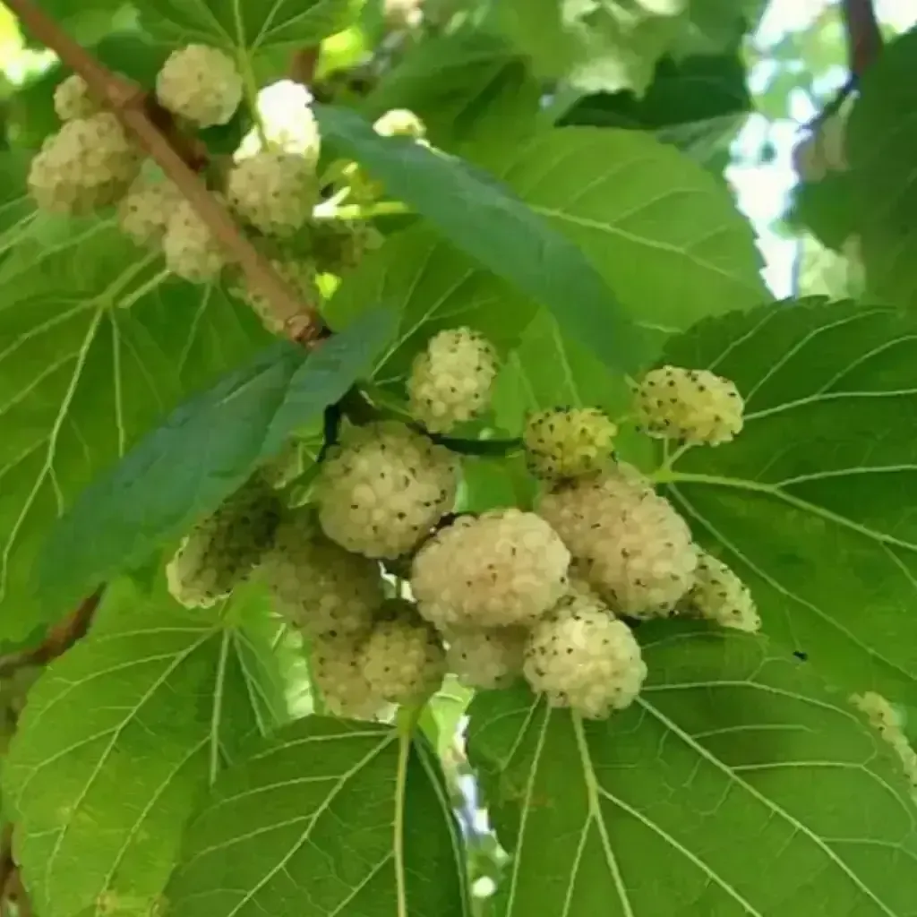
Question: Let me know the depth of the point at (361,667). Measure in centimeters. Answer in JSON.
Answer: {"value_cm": 29.2}

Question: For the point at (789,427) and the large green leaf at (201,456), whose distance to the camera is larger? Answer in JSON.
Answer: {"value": "point at (789,427)"}

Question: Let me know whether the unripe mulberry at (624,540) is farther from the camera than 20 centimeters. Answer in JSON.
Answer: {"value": true}

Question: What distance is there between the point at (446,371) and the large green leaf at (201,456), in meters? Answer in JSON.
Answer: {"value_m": 0.038}

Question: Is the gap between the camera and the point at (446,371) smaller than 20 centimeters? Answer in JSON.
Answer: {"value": false}

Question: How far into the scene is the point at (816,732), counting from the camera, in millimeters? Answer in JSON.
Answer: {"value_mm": 293}

